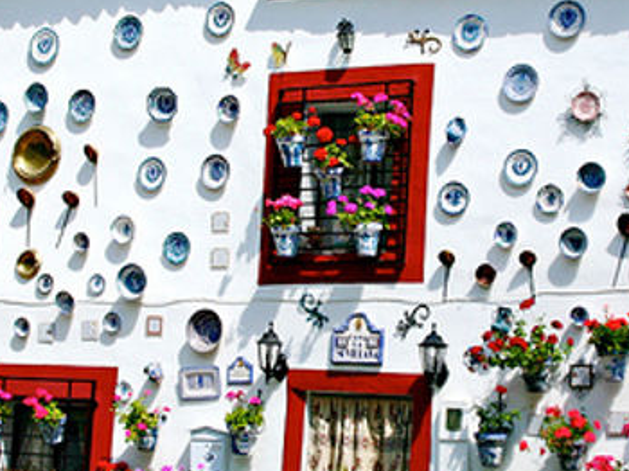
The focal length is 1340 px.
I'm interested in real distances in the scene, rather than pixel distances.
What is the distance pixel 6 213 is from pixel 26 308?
1.04 metres

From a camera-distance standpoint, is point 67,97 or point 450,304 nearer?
point 450,304

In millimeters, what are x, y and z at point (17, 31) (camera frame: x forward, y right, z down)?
(14139, -3135, -2150)

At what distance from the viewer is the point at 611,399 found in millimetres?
10783

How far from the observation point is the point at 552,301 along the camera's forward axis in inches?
440

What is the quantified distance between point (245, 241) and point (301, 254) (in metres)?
0.61

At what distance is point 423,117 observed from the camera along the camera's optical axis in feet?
39.2

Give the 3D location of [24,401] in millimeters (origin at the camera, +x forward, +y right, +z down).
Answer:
(12809, -2757, 1578)

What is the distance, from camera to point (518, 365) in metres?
11.0

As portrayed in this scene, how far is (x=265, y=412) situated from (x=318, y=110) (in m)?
2.85

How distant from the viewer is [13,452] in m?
13.5

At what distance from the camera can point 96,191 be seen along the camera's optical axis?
43.8 ft

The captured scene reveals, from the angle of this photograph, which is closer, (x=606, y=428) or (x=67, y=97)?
(x=606, y=428)

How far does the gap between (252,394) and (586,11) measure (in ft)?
14.8

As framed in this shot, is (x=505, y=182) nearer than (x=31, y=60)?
Yes

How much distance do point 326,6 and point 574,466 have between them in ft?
15.8

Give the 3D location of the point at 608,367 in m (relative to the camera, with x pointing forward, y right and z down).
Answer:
(10.73, 2.34, 1.05)

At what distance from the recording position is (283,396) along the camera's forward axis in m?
12.1

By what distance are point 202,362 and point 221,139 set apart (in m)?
2.13

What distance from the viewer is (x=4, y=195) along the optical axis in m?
13.8

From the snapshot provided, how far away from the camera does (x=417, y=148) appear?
39.2 feet
